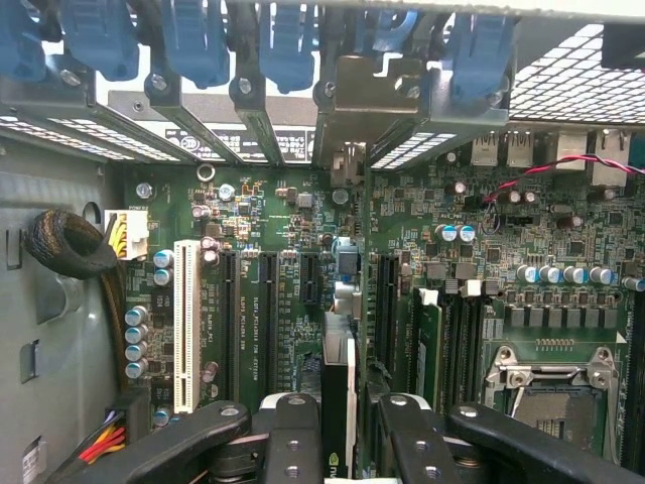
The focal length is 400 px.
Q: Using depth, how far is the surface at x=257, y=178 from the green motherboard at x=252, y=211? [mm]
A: Looks like 17 mm.
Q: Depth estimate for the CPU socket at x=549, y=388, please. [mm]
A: 216 mm, roughly.
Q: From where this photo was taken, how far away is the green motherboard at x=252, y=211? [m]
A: Maybe 0.206 m.
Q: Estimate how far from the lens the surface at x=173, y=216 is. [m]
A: About 0.204 m.
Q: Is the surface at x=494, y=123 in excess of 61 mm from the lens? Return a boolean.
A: True
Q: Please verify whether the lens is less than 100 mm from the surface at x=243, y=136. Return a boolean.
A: False
